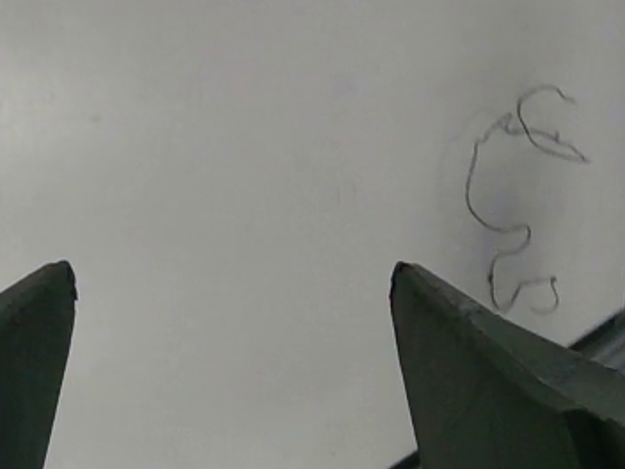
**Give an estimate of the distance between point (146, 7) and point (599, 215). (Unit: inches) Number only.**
23.0

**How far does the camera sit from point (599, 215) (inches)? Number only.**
30.2

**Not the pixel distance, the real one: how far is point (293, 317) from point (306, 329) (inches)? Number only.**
0.7

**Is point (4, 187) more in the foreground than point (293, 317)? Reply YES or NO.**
YES.

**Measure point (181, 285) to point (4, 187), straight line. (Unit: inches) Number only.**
4.6

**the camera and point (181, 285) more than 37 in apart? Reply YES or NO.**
NO.

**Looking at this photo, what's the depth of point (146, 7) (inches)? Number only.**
13.1

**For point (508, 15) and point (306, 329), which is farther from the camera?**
point (508, 15)

